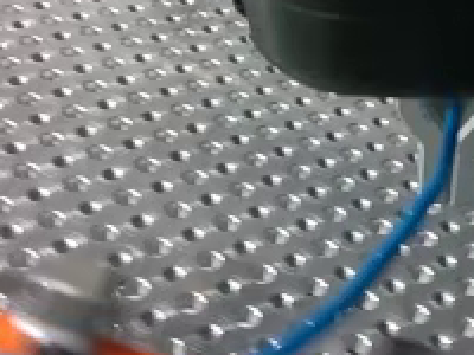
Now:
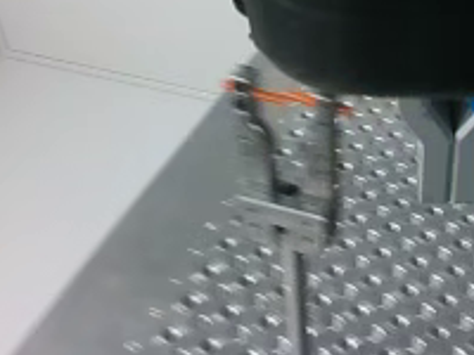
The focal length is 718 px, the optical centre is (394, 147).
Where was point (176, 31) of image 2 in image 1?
out of view
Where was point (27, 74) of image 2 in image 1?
out of view
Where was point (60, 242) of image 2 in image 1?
out of view
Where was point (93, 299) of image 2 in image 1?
out of view
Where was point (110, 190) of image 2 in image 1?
out of view
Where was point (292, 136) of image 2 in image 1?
out of view
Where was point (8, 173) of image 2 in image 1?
out of view
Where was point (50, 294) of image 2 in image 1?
out of view
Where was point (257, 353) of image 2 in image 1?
out of view
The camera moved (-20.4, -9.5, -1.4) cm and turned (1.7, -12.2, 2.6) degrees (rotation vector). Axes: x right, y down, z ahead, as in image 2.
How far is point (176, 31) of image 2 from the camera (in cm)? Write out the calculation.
In image 1: out of view, so can't triangulate
Depth ≈ 149.2 cm
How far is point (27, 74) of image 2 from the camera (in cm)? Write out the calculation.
In image 1: out of view, so can't triangulate
Depth ≈ 163.7 cm
